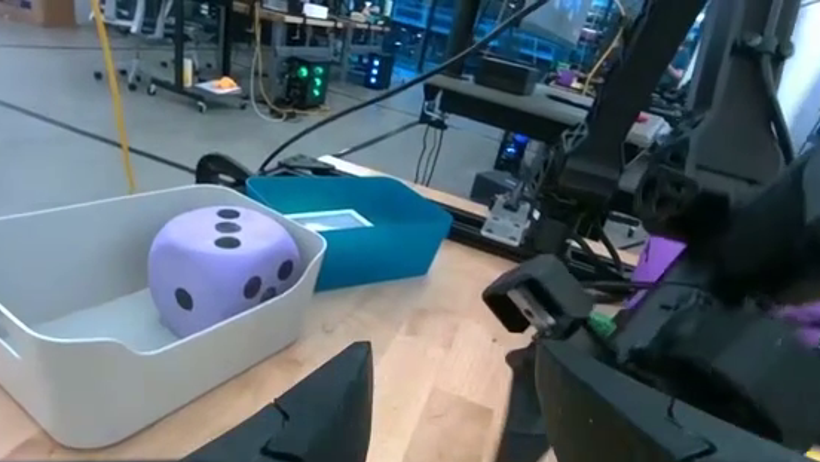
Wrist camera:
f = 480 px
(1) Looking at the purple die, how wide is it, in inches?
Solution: Approximately 4.0 inches.
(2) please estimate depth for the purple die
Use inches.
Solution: The camera is 12.2 inches from the purple die.
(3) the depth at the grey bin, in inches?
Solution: Close to 8.8 inches.
